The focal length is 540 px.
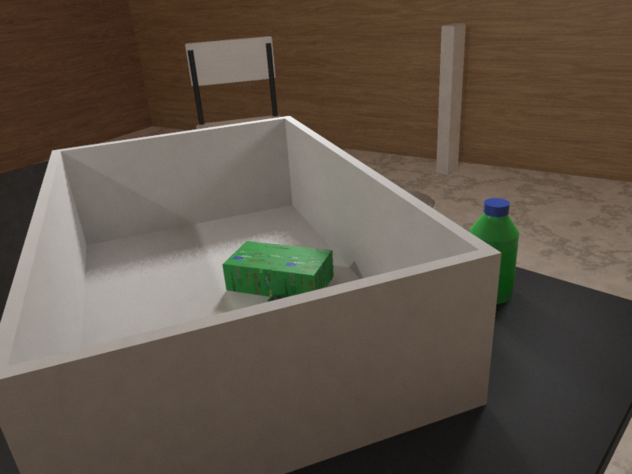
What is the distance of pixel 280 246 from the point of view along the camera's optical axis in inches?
30.61

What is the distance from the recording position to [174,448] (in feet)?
1.381

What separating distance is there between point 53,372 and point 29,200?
0.925 meters

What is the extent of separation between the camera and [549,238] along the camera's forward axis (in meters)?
2.357

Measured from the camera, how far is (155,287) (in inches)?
30.67

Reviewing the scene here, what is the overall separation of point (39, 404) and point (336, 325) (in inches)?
8.60

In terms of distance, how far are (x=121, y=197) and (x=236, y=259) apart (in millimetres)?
292

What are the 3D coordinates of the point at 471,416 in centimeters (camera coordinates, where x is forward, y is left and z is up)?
(52.1, -15.1, -17.4)

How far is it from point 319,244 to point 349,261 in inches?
3.71

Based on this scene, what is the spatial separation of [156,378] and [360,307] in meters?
0.164

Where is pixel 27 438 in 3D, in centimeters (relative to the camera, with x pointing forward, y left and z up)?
(37.3, 20.1, -14.0)

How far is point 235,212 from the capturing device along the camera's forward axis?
3.267 ft

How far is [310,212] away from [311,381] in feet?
1.671

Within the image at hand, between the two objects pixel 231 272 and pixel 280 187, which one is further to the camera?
pixel 280 187

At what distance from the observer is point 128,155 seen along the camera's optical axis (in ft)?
2.919

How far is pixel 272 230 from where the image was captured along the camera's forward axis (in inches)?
36.67

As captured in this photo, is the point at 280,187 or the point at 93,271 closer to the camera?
the point at 93,271

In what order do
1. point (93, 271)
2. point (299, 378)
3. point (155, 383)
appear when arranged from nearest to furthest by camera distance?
point (155, 383)
point (299, 378)
point (93, 271)

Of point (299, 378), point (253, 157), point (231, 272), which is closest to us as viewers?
point (299, 378)

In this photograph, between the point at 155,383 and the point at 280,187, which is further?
the point at 280,187

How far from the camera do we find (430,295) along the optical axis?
45.1cm

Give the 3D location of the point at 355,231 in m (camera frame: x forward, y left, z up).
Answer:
(0.744, -0.054, 0.007)

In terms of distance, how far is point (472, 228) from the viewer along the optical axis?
68.0cm
